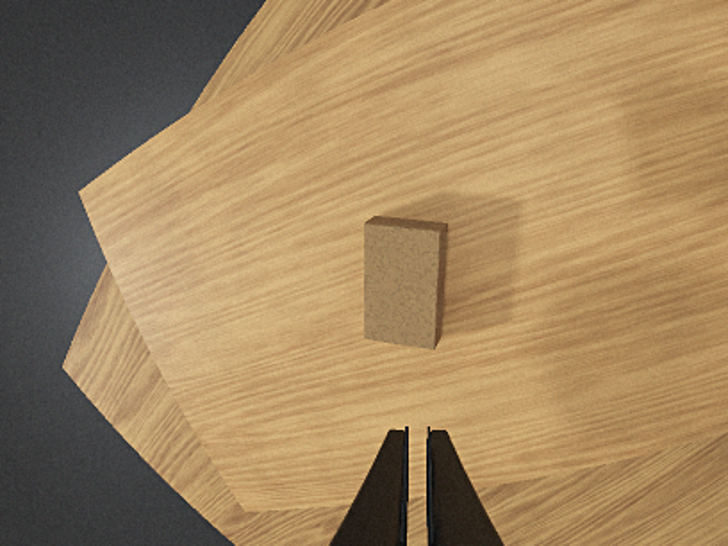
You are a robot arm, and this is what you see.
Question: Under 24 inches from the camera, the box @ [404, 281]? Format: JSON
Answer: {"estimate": true}

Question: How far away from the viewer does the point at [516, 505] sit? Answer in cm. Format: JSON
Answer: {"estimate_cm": 42.3}

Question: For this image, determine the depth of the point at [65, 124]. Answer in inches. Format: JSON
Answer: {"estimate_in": 55.6}

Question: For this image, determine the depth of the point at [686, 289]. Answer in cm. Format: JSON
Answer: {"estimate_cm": 31.7}

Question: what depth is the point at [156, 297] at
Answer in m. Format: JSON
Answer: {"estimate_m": 0.487}

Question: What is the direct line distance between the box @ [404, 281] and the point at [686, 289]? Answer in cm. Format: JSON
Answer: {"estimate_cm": 19.7}

